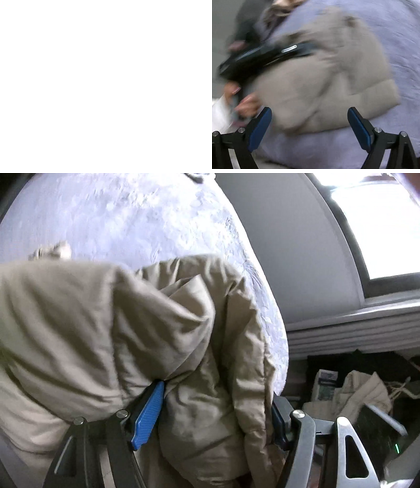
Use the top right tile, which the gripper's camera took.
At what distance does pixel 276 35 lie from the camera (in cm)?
64.2

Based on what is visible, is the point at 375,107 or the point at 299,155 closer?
the point at 375,107

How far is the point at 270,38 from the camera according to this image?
2.343ft

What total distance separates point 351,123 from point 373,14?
12.01 inches

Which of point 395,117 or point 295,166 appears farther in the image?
point 295,166

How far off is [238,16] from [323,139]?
2.163 metres

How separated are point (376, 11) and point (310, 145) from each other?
429 millimetres

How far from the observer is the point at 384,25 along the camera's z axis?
7.83 inches

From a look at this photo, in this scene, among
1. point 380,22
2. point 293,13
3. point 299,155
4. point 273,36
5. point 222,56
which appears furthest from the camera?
point 222,56

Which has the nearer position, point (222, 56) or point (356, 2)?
point (356, 2)

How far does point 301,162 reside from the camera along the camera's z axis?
0.249 m

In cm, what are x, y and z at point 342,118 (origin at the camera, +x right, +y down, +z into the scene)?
(5.3, 6.8, 19.6)

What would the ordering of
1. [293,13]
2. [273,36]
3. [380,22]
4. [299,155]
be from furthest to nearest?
[273,36], [293,13], [299,155], [380,22]

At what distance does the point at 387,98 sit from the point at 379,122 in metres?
0.056

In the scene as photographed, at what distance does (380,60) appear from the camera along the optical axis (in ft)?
0.583

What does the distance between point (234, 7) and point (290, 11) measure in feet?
4.912

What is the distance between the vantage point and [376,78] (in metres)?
0.176

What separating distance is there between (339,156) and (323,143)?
0.176 feet

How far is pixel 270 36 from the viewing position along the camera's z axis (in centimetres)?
72.1

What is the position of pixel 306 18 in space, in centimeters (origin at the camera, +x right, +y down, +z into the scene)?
(-4.3, -32.4, 43.4)

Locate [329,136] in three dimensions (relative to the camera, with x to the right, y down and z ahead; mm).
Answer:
(34, 127, 228)

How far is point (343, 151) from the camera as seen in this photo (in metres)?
0.193

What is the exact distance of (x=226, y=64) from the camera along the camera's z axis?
0.411 ft
